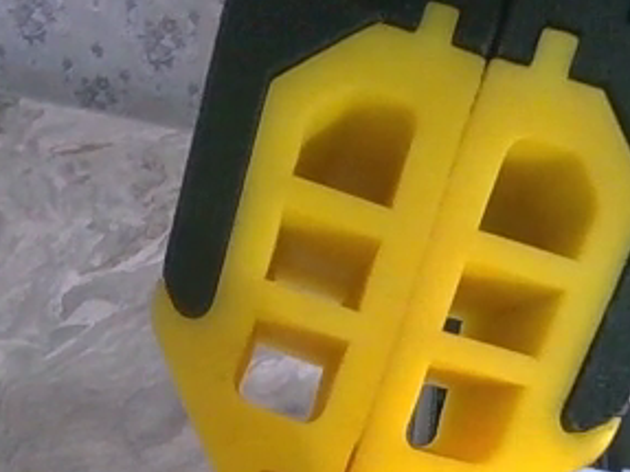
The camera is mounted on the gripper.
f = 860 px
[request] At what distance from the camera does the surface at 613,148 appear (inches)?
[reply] approx. 3.5 in
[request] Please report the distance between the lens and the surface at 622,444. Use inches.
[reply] approx. 19.9 in
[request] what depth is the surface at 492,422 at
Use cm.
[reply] approx. 9.6 cm
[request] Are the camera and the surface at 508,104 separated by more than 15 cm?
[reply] no
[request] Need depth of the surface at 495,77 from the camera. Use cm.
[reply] approx. 8.7 cm
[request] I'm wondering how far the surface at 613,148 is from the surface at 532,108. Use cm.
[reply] approx. 0.9 cm
